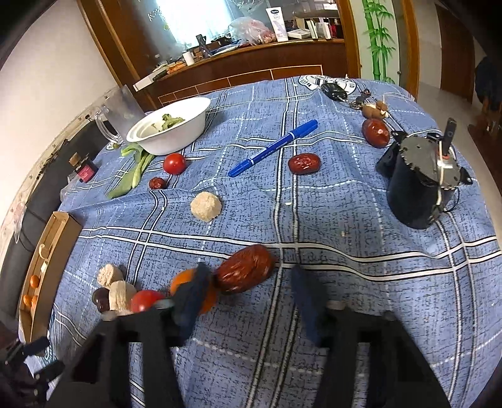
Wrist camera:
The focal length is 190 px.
Question: Is the breadth of the large red date at pixel (250, 265) smaller than 1 cm? Format: JSON
Answer: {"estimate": false}

Question: From the camera's point of view, which is nearer: the large red date at pixel (250, 265) or the red tomato at pixel (175, 163)? Format: JSON
Answer: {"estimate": "large red date"}

Question: Quick check: width of the dark fruit at pixel (306, 163) (centimeters)? Format: JSON
Answer: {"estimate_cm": 2.0}

Question: What does the large red date at pixel (250, 265) measure lengthwise (centimeters)? Format: JSON
Answer: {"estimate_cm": 4.1}

Question: Calculate the distance from the dark fruit at pixel (306, 163) to the large red date at pixel (250, 265). In centimeters, please. Format: JSON
Answer: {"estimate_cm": 10.9}

